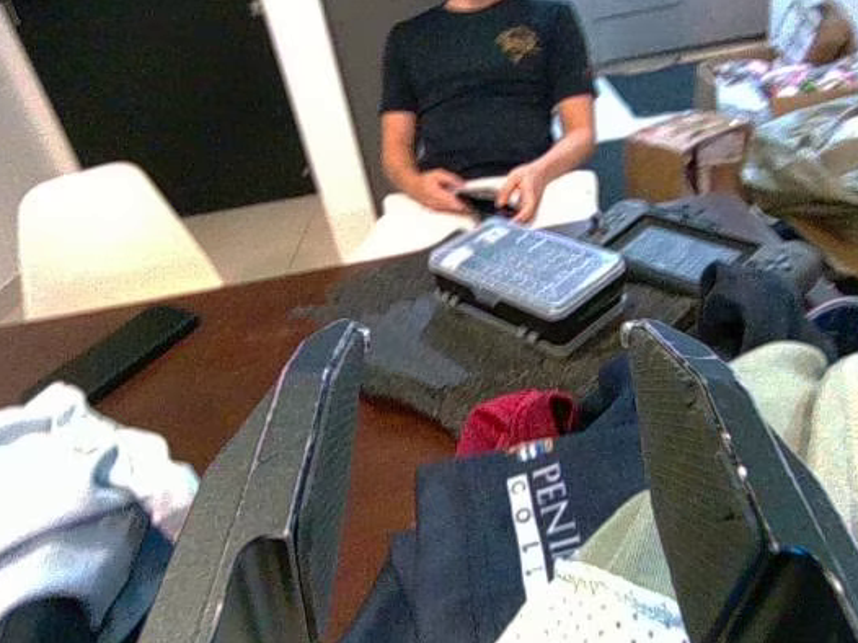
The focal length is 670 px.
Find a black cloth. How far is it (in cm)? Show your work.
Location: (482, 75)
Opposite edges: (381, 104), (589, 72)
Apparent size = √((589 − 381)² + (104 − 72)²) = 210 px
True size ≈ 42.0 cm
Depth = focal length × true size / apparent size = 670 × 42.0 / 210 = 134.0 cm
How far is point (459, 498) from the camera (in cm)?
25.5
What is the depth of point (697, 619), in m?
0.09
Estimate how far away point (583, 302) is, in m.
0.51
